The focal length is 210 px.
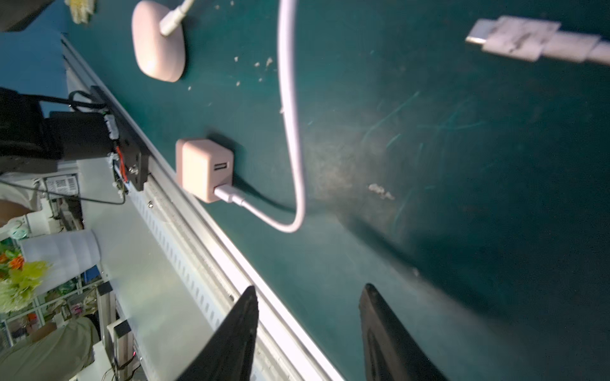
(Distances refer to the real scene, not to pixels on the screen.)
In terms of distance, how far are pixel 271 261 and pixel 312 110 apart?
0.385 ft

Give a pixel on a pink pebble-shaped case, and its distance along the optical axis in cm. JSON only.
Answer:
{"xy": [157, 40], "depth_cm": 17.7}

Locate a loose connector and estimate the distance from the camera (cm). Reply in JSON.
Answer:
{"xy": [515, 38], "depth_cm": 7.8}

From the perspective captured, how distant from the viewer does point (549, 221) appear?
3.21 inches

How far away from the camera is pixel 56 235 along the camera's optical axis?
53.4 cm

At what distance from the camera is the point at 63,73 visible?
47.3 cm

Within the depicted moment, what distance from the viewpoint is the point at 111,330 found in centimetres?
57.5

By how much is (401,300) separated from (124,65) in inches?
15.60

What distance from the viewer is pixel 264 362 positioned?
0.208 meters

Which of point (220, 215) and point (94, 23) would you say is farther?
point (94, 23)

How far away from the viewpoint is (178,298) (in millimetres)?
310

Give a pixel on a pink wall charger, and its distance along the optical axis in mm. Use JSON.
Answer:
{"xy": [204, 168], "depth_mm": 169}

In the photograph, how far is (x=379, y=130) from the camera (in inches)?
4.38

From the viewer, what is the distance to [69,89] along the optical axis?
0.470 m

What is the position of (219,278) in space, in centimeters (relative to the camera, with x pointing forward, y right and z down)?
(23.5, -9.5, 10.3)

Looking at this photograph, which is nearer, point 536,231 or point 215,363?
point 215,363

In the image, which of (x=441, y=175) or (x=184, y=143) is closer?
(x=441, y=175)

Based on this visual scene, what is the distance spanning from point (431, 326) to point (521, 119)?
0.100m

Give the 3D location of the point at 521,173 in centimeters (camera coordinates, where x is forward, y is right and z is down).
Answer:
(8.4, 8.5, -0.1)

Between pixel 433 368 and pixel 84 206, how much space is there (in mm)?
856
